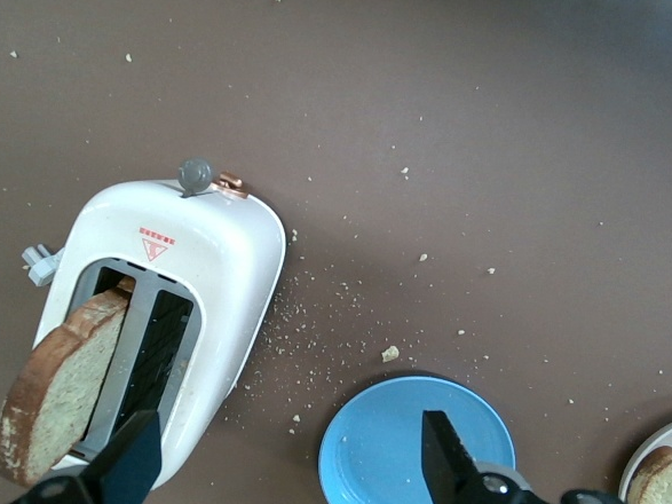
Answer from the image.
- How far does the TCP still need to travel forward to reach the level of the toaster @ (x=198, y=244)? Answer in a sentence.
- The gripper's remaining advance to be level with the toaster @ (x=198, y=244) is 12.5 cm.
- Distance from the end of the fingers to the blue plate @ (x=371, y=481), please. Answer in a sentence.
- The distance separating the blue plate @ (x=371, y=481) from the fingertips is 36.7 cm.
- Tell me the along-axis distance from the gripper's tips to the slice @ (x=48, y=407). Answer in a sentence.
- Counting only the direction the gripper points, the slice @ (x=48, y=407) is ahead of the jaw tips by 7.7 cm.
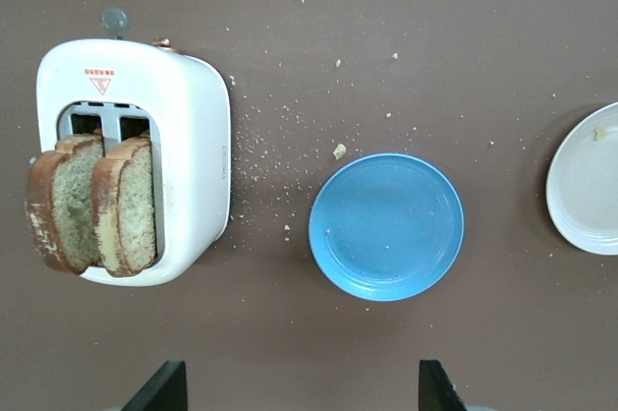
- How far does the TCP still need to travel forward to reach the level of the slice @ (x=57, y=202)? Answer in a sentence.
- The gripper's remaining advance to be level with the slice @ (x=57, y=202) is 13.2 cm.
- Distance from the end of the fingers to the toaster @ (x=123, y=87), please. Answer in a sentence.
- The distance separating the toaster @ (x=123, y=87) from the fingertips is 28.5 cm.
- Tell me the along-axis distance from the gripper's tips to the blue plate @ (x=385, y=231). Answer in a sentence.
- Counting only the direction the gripper points, the blue plate @ (x=385, y=231) is ahead of the jaw tips by 36.3 cm.
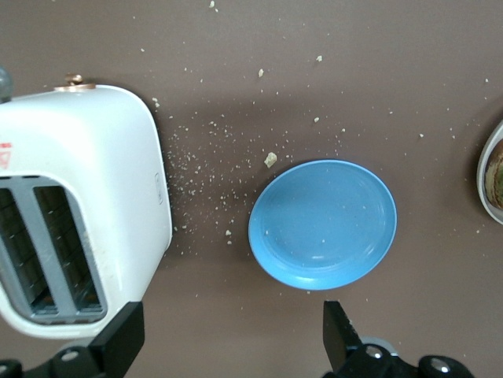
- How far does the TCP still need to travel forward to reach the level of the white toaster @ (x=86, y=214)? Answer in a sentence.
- The gripper's remaining advance to be level with the white toaster @ (x=86, y=214) is 8.0 cm.
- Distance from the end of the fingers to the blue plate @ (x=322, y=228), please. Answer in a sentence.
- The distance separating the blue plate @ (x=322, y=228) from the fingertips is 28.6 cm.
